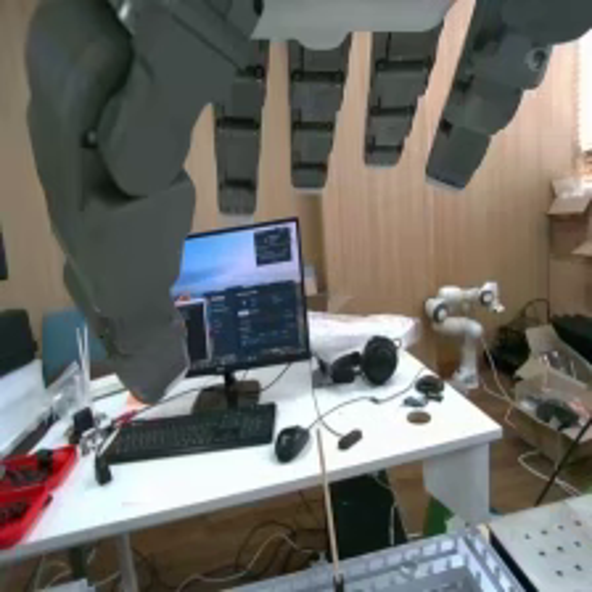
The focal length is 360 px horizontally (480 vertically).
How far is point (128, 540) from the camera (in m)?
1.392
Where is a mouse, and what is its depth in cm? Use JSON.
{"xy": [292, 440], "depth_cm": 82.1}
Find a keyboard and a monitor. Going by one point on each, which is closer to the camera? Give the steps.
Keyboard: at (199, 432), depth ~ 93.7 cm
Monitor: at (239, 292), depth ~ 108.2 cm
Compare the depths: 93.7 < 108.2
Closer to the camera: keyboard
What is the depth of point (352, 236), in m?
2.608
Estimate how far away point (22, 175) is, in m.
2.575
